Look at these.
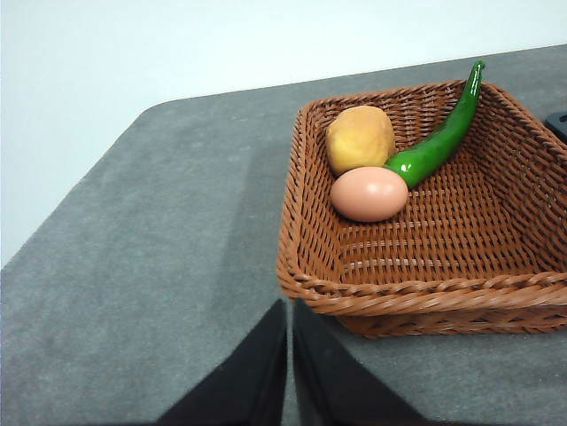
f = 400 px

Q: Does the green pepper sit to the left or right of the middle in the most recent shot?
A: Right.
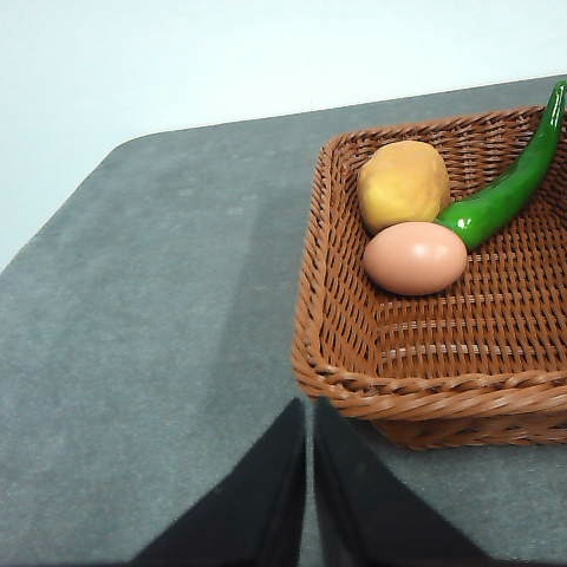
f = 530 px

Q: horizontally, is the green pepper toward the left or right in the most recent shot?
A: Right.
